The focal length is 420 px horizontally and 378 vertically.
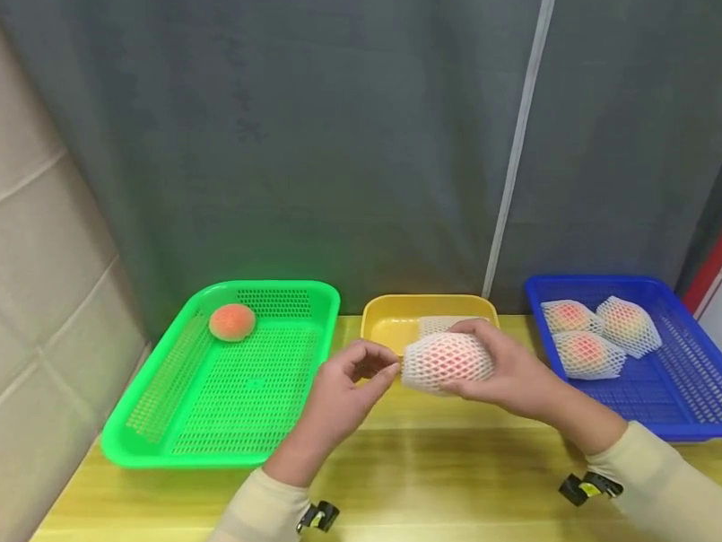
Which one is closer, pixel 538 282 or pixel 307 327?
pixel 538 282

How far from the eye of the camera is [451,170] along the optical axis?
62.3cm

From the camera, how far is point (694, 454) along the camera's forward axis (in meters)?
0.566

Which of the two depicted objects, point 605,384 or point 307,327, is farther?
point 307,327

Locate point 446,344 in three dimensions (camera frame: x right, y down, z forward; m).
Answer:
(0.097, 0.092, 0.465)

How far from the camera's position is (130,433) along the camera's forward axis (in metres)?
0.611

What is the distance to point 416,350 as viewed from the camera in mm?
471

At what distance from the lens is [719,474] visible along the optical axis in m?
0.534

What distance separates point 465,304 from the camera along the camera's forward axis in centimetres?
74.6

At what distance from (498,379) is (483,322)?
0.078 metres

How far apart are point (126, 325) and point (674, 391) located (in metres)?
0.944

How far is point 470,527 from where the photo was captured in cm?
51.2

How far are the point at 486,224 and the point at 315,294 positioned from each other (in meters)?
0.346

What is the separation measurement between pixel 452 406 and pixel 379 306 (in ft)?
0.757

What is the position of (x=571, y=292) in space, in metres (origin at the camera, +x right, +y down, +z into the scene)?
(0.383, 0.044, 0.718)

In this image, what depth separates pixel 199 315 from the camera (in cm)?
78.7

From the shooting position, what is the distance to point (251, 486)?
43.5 cm

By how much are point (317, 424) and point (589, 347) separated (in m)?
0.450

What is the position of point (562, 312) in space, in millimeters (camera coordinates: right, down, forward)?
(359, 83, 706)

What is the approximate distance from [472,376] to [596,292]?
0.408 metres
